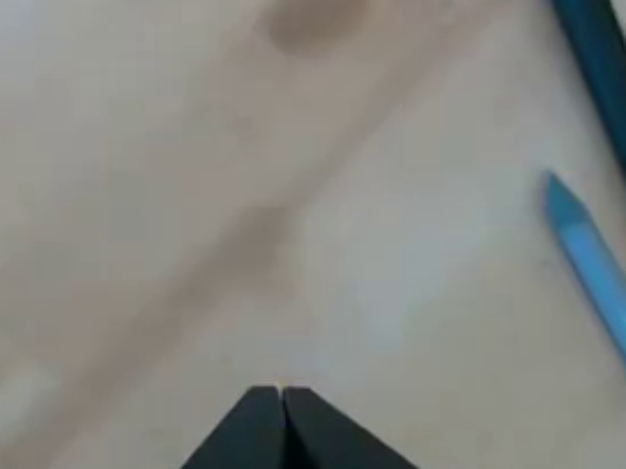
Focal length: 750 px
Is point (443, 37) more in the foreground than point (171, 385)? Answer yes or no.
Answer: no
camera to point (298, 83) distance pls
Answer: 7.3 in
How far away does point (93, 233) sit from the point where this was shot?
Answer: 6.7 in
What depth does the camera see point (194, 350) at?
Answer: 6.6 in
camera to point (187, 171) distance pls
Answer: 7.0 in
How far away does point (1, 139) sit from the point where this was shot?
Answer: 6.7 in
